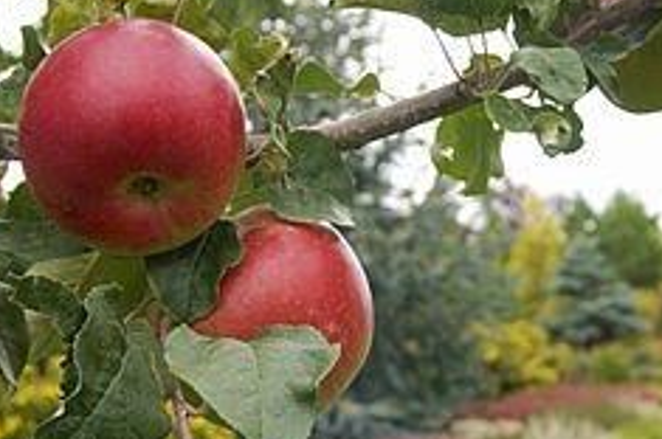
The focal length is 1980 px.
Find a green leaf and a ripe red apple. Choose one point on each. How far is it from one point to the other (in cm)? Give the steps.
Green leaf: at (102, 401), depth ≈ 63.0 cm
Ripe red apple: at (133, 136), depth ≈ 67.4 cm
Offset in the image plane ≈ 8.7 cm
Depth offset = 67.4 - 63.0 = 4.4 cm
Total distance = √(offset in the image plane² + depth offset²) = √(8.7² + 4.4²) = 9.7 cm
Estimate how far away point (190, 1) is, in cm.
71.1
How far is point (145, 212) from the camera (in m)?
0.69
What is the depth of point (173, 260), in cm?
71.4
